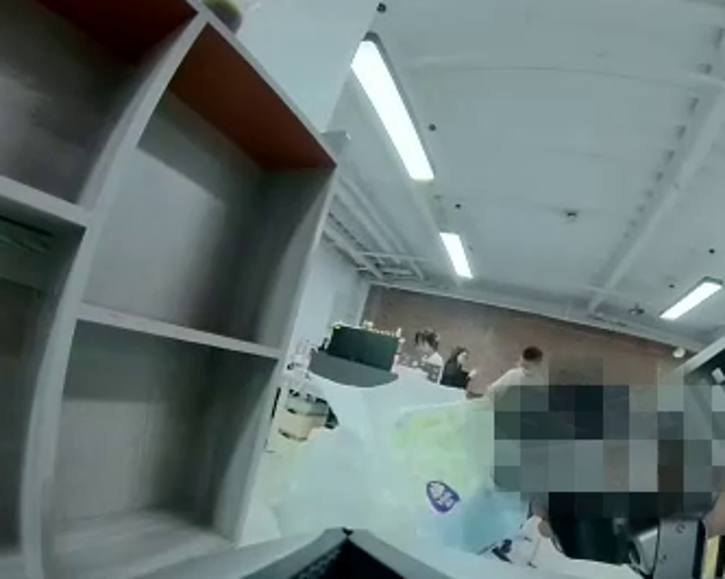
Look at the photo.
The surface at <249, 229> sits 495 millimeters from the camera.
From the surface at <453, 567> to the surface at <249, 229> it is 501 millimeters.
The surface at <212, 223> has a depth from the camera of 440 millimeters.
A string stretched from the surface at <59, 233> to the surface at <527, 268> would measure 4694 millimeters.
